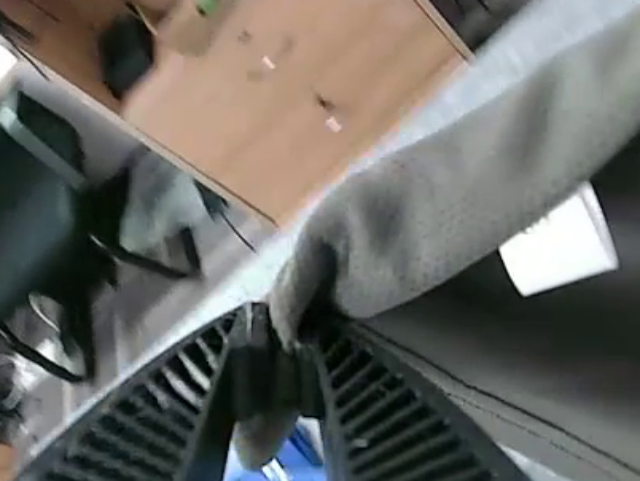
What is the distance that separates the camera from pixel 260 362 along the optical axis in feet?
0.396

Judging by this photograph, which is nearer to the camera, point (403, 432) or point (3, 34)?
point (403, 432)

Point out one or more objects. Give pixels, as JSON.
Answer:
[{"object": "white tag", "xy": [559, 246]}]

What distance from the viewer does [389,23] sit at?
139.9 cm

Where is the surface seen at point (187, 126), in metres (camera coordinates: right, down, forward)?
(-0.269, -0.230, 1.445)

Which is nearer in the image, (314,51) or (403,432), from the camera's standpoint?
(403,432)

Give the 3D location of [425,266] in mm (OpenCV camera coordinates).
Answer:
(19, 5, 133)

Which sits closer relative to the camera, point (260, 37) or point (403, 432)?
point (403, 432)

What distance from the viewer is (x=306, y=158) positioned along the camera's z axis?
1592mm

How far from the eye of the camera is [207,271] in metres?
1.915

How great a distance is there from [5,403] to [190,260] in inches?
33.61

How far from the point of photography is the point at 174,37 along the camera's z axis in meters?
1.306

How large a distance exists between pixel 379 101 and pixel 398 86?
5.0 cm

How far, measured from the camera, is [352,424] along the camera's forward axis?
9.9 centimetres

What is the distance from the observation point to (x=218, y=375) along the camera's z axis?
0.110 metres

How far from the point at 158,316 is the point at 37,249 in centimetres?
44.3

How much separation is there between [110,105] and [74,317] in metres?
1.031

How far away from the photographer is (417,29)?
56.08 inches
